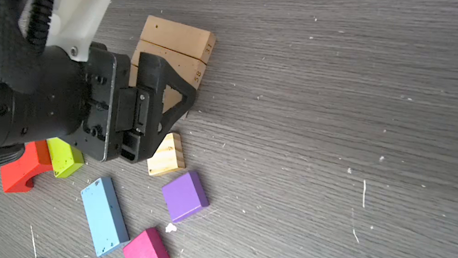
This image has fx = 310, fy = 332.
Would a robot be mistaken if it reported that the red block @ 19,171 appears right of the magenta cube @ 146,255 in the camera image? yes
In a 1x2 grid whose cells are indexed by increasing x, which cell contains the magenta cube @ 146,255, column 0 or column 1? column 0
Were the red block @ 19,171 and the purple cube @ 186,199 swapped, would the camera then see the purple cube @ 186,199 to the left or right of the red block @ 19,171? left
